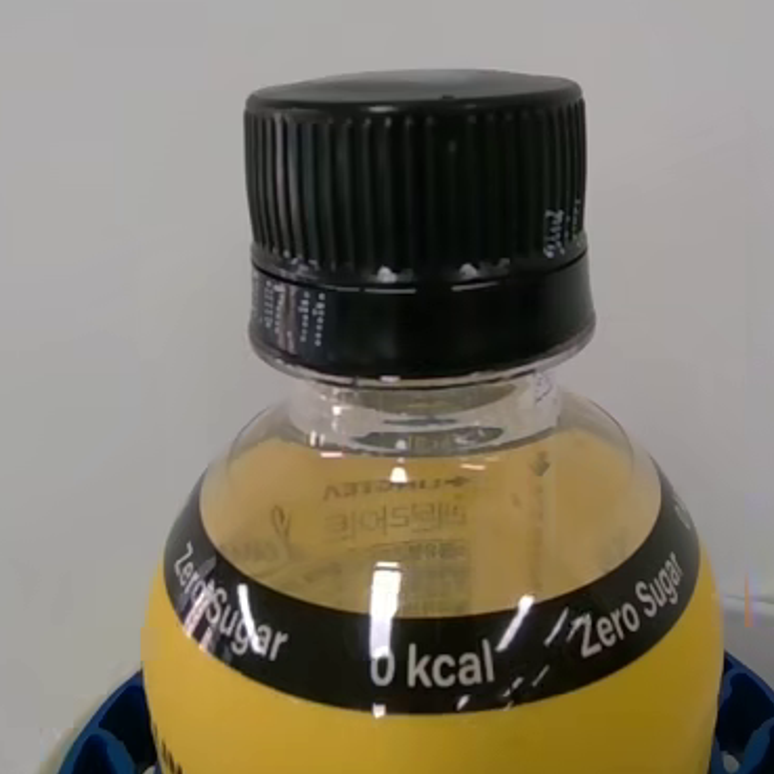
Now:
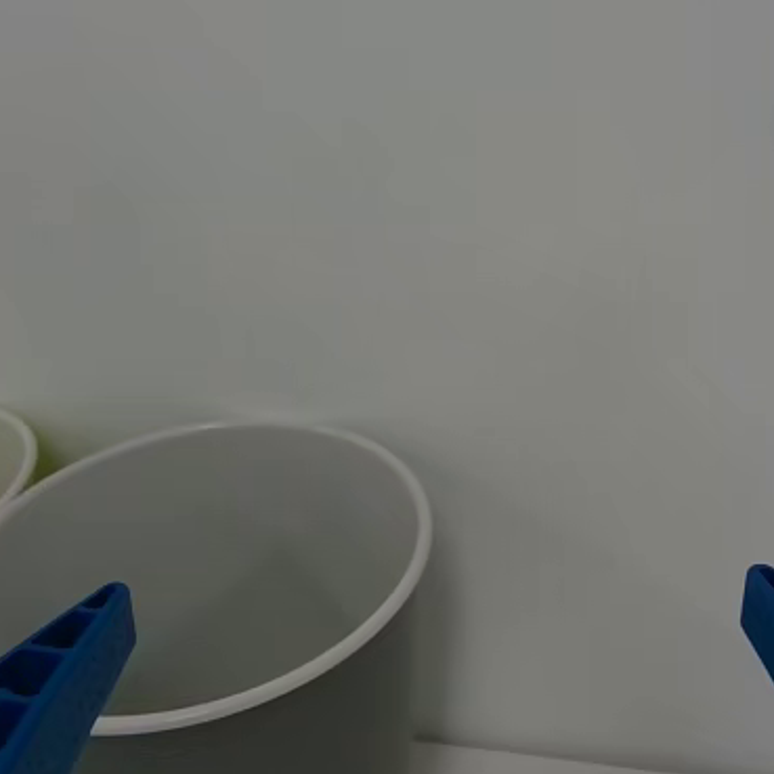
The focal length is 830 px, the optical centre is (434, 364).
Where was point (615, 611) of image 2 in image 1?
out of view
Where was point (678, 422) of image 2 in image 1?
out of view
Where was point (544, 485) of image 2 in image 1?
out of view
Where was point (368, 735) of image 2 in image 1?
out of view
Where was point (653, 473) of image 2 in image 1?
out of view
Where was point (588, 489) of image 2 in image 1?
out of view
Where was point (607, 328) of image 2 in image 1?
out of view
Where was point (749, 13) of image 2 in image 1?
out of view
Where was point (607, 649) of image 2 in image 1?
out of view
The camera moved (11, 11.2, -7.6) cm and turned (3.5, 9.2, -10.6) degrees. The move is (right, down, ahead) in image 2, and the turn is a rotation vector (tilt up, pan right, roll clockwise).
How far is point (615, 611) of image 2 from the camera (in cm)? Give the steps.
Same point in image 1: out of view, so can't triangulate
Estimated depth ≈ 46.3 cm
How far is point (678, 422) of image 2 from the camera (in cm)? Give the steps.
Same point in image 1: out of view, so can't triangulate
Estimated depth ≈ 40.3 cm
